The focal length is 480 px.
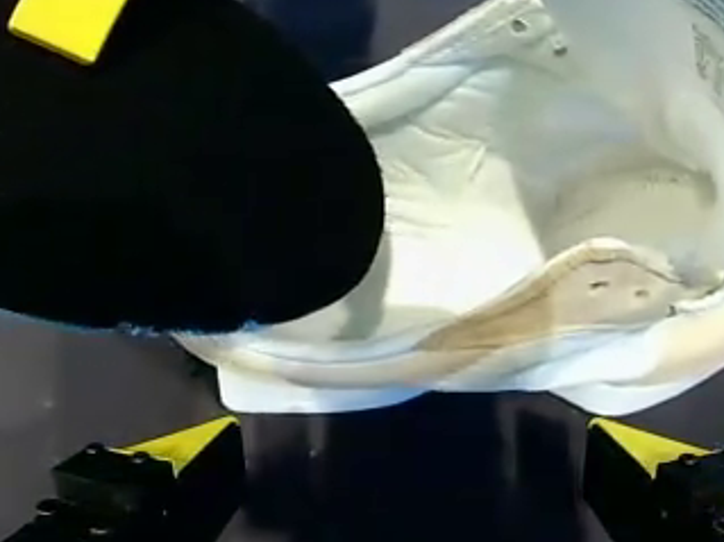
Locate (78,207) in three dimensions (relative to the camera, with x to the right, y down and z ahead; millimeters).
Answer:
(-50, -10, 72)

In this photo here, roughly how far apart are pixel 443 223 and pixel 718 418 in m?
0.157

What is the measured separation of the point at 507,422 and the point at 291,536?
0.327 ft

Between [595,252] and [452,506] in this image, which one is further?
[452,506]

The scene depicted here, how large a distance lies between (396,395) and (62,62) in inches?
6.15

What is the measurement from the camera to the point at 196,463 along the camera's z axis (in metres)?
0.085

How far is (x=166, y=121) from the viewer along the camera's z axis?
87 millimetres

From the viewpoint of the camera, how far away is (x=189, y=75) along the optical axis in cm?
9.2

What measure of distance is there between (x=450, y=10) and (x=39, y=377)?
0.311 metres

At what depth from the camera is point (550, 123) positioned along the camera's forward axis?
141 millimetres

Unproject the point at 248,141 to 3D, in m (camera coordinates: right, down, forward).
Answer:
(-0.025, -0.027, 0.099)

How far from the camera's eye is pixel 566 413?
17.9 centimetres

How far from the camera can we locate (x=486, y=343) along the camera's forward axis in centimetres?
10.1

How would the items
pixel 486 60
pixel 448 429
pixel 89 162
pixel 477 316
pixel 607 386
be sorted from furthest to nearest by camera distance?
pixel 448 429
pixel 607 386
pixel 486 60
pixel 477 316
pixel 89 162

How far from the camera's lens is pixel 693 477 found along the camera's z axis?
2.56 inches

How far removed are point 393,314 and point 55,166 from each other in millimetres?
126

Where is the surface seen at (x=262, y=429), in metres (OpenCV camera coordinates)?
(-0.042, 0.065, 0.188)

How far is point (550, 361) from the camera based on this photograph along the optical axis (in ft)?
0.389

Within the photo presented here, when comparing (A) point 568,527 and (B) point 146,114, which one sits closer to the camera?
(B) point 146,114

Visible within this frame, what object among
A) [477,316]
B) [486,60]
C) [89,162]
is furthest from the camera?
[486,60]

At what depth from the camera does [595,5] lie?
0.271ft

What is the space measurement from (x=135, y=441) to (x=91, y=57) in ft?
0.560
